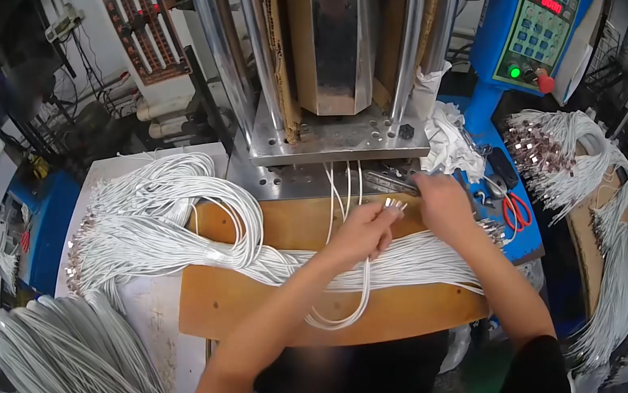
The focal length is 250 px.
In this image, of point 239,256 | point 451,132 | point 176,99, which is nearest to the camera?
point 239,256

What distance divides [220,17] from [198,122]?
1.154ft

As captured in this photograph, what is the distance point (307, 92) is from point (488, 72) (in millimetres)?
326

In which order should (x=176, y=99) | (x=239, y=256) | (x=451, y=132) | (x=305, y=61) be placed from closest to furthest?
(x=305, y=61) → (x=239, y=256) → (x=451, y=132) → (x=176, y=99)

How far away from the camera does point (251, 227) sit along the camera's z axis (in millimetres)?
377

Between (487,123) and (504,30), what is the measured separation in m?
0.231

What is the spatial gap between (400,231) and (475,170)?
0.739 ft

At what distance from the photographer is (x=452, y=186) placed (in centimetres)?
34.8

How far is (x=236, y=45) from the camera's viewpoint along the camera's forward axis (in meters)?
0.318

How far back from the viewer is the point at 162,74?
1.041ft

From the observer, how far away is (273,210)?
462 mm

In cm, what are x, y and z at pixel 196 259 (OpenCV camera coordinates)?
(-19.6, 10.8, 37.4)

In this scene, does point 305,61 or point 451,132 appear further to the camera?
point 451,132

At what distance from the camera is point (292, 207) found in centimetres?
45.4

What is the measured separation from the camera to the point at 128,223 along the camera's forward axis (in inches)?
16.61

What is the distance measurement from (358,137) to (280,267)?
23.0 centimetres

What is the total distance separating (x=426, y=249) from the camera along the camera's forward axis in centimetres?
37.2

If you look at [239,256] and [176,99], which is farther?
[176,99]

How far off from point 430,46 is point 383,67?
9.3 cm

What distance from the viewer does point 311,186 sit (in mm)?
481

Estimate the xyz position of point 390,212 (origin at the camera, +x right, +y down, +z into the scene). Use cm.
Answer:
(10.9, 2.4, 33.9)

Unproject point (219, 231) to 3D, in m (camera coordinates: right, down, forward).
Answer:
(-0.171, 0.066, 0.427)
